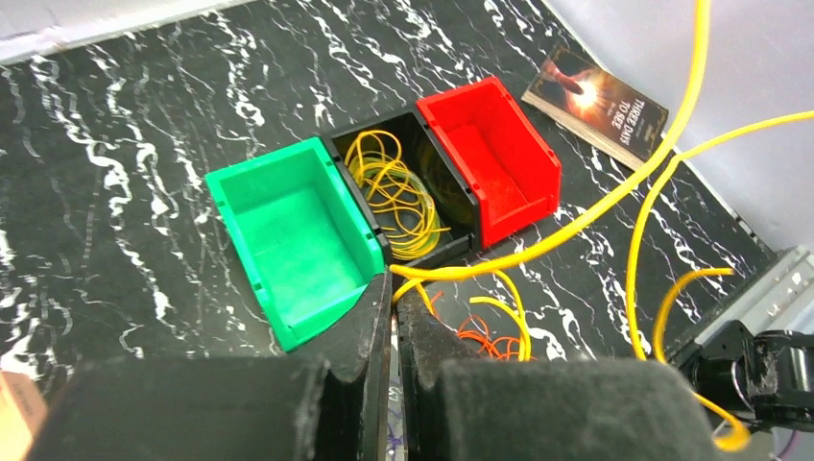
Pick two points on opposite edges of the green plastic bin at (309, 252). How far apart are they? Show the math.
Physical size ≈ 11.9 cm
Edges: (243, 265), (357, 207)
Size in the image = √((357 − 243)² + (265 − 207)²) = 128 px
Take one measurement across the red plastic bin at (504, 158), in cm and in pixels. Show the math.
Physical size ≈ 18.2 cm
Edges: (466, 85), (529, 224)
Size in the image = √((529 − 466)² + (224 − 85)²) = 153 px
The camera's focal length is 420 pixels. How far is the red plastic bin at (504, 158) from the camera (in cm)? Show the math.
Depth = focal length × physical size ÷ size in the image = 420 × 18.2 ÷ 153 = 50.0 cm
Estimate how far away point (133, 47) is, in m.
0.527
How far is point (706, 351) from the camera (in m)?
0.502
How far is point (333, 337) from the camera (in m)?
0.090
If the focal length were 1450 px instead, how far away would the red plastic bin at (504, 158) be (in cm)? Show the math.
Depth = focal length × physical size ÷ size in the image = 1450 × 18.2 ÷ 153 = 172.5 cm
